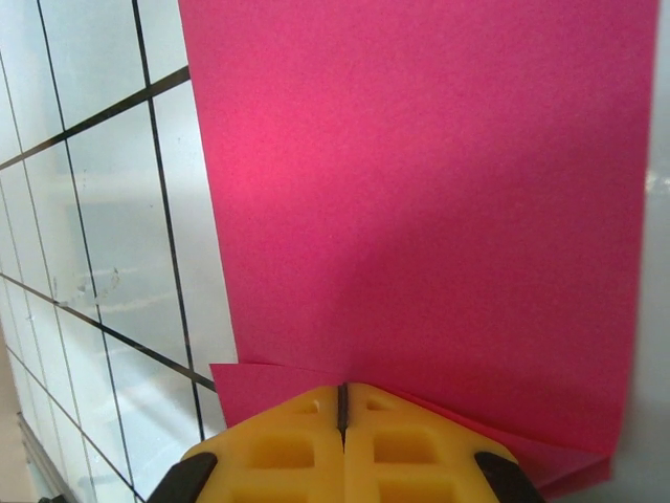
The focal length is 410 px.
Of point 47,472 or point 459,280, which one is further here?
point 47,472

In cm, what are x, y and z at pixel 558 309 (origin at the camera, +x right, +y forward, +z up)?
(3.3, 6.1, -0.8)

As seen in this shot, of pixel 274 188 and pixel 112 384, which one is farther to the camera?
pixel 112 384

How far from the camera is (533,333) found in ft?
0.209

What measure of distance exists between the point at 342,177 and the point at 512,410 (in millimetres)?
52

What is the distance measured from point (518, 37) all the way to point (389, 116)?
0.024m

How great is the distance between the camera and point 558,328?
0.061m

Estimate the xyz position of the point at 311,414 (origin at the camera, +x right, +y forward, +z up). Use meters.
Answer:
(-0.004, 0.076, -0.029)

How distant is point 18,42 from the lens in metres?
0.228

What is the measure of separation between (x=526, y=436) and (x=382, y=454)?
2.4cm

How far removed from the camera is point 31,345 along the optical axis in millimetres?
389

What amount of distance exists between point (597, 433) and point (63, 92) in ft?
0.776

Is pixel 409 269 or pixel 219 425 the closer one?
pixel 409 269

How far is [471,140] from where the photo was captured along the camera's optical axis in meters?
0.065

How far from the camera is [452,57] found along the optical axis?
6.4cm

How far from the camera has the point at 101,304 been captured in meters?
0.214

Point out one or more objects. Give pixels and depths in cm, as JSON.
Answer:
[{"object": "folded paper", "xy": [419, 189], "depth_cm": 7.2}]

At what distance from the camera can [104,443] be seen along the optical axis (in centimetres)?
26.7
